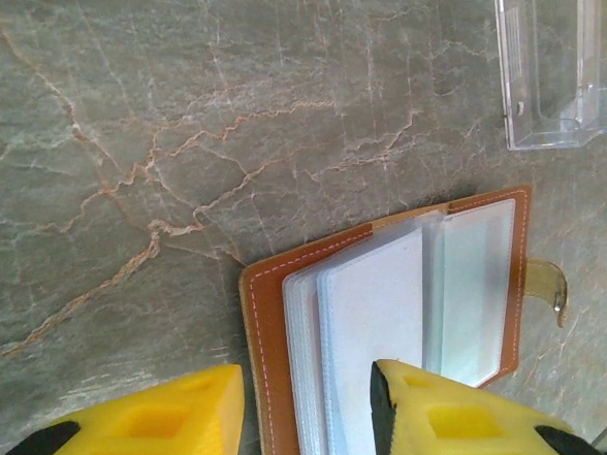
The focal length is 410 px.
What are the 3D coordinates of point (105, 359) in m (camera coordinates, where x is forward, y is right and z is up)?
(0.100, -0.050, -0.033)

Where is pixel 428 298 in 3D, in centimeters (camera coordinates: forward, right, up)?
(16.6, 5.1, -2.9)

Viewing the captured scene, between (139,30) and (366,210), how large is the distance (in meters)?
0.09

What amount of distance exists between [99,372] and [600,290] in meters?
0.40

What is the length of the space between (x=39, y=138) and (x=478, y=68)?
0.567ft

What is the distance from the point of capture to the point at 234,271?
0.393ft

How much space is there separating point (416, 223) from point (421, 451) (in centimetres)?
10.8

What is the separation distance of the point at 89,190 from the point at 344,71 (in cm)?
8.6

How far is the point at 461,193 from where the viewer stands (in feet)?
0.62

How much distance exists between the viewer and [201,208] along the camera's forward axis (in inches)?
4.33

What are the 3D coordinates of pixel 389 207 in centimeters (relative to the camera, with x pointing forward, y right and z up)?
(15.9, 3.4, 0.8)

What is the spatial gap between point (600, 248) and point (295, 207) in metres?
0.32

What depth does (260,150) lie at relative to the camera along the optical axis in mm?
119

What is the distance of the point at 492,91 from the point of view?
0.629 feet

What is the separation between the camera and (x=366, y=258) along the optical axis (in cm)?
12.9

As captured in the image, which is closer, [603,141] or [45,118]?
[45,118]

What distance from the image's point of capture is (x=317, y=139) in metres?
0.13

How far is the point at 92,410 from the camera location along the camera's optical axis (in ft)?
0.23

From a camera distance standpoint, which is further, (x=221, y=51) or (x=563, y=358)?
(x=563, y=358)

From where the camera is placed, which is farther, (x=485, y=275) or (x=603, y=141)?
(x=603, y=141)

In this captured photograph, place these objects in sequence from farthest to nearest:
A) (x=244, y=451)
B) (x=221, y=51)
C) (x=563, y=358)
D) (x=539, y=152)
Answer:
(x=563, y=358) > (x=539, y=152) > (x=244, y=451) > (x=221, y=51)

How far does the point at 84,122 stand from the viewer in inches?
3.52

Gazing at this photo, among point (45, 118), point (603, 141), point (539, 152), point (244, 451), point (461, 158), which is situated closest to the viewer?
point (45, 118)
